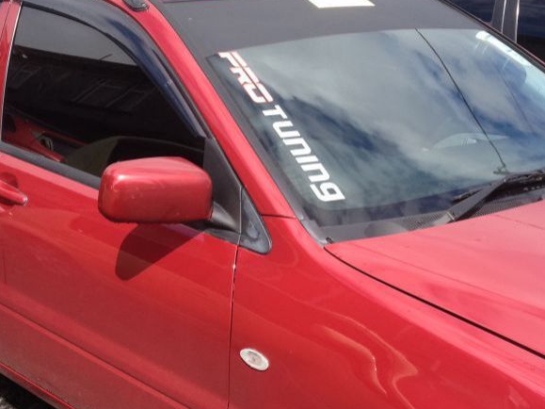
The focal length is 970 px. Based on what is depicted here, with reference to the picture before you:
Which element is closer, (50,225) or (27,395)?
(50,225)

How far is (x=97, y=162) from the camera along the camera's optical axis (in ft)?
9.37

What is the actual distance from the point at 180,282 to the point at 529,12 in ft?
11.2

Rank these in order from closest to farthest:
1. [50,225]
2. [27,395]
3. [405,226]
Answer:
[405,226], [50,225], [27,395]

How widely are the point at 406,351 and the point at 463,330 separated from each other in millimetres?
128

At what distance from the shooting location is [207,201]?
242 centimetres

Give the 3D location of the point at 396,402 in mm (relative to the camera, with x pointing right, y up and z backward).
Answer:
(260, -415, -2047)

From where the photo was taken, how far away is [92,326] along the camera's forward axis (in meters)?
2.81

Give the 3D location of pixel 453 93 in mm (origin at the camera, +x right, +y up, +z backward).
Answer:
(552, 338, -3009)

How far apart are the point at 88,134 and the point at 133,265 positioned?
0.51 metres

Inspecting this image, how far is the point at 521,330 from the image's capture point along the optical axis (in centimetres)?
201

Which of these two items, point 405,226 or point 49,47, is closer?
point 405,226

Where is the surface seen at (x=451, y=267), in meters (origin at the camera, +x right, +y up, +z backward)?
(0.41, -0.14, -2.24)

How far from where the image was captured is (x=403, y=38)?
3.12 metres

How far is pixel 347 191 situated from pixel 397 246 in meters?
0.22

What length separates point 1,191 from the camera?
9.96 feet

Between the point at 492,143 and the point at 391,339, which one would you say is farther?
the point at 492,143

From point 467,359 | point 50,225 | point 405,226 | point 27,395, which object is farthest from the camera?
point 27,395

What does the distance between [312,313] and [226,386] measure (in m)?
0.36

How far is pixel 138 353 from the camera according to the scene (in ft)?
8.79

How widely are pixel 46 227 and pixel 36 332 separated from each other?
1.22 feet

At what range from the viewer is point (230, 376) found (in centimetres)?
243

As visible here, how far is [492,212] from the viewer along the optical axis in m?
2.57
